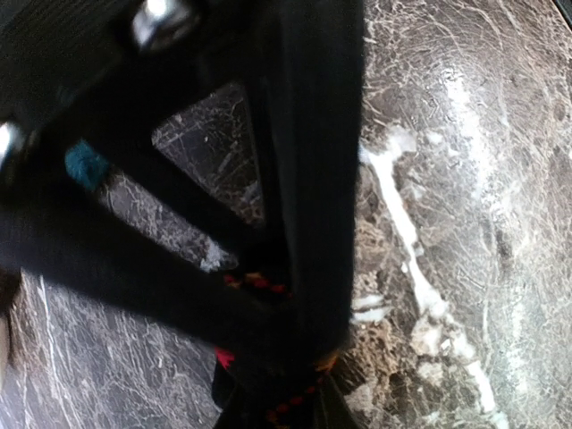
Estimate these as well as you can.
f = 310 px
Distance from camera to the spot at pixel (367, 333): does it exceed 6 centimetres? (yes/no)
yes
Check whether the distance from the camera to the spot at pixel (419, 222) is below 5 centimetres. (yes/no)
no
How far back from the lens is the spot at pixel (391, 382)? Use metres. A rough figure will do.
0.09 metres
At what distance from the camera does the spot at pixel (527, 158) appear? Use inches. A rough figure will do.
3 inches
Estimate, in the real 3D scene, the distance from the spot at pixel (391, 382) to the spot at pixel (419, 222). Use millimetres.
57 millimetres
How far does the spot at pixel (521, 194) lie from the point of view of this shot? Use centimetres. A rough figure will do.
8 centimetres
